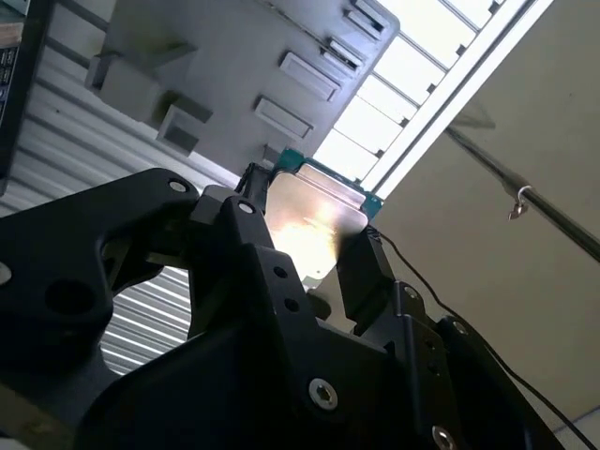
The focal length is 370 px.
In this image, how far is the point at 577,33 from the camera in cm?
107.3

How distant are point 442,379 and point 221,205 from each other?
7.4 cm

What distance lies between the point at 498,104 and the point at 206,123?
1116 mm

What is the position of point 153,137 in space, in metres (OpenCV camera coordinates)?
(-0.150, -0.090, 0.380)

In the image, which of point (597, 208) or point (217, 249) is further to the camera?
point (597, 208)

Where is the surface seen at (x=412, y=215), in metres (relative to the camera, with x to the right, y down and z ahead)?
(0.411, -0.033, 1.349)

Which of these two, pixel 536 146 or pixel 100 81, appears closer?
pixel 100 81

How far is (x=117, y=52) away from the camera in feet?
1.092

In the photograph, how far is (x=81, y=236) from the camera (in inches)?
2.86

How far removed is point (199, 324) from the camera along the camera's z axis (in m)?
0.091

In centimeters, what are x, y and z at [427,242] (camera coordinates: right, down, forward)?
(49.1, 6.9, 141.3)

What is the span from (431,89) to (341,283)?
0.287m

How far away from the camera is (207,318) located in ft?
0.292

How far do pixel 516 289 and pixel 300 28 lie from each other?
1.573 metres

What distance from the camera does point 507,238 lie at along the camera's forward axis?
4.603 feet

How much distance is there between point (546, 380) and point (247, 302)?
2.359 meters

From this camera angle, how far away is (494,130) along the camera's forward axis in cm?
121.3

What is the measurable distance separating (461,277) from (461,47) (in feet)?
4.337

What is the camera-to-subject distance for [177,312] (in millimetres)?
512

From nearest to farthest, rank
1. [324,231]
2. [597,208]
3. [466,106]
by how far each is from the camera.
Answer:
[324,231] < [466,106] < [597,208]

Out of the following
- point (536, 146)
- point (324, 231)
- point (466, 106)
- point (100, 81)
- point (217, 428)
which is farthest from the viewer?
point (536, 146)

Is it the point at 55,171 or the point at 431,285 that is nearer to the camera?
the point at 55,171

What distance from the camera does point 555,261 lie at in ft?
4.785
